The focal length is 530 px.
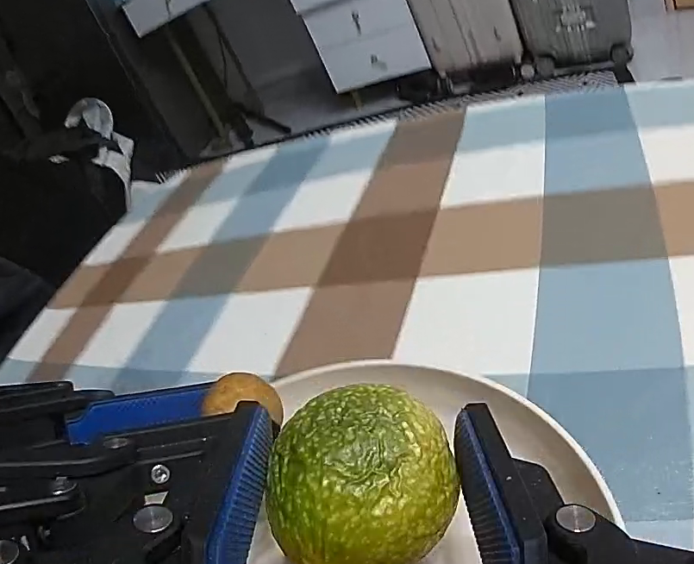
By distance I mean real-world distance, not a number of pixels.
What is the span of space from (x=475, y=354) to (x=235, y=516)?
6.39 inches

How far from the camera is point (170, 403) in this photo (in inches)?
6.82

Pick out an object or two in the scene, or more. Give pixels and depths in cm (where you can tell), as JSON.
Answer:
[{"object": "larger wrinkled green-yellow fruit", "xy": [364, 484], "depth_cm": 10.2}, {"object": "brown fruit", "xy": [234, 391]}]

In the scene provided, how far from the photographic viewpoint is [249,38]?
209.0 cm

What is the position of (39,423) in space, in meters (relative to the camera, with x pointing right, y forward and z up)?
(-0.108, 0.158, -0.049)

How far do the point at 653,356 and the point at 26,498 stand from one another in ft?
0.707

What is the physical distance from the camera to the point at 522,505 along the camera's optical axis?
0.268ft

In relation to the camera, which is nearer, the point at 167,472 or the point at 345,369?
the point at 167,472

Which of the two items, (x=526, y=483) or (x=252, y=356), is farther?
(x=252, y=356)

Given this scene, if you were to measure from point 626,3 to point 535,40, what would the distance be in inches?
12.35

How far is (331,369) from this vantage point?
0.712ft

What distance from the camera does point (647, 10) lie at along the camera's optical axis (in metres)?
1.610

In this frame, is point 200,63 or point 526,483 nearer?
point 526,483

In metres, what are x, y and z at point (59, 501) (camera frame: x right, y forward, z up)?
(-0.060, 0.091, -0.045)

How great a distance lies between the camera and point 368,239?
0.332 m

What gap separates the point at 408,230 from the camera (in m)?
0.321

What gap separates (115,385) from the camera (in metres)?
0.326

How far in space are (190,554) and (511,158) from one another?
32.3cm
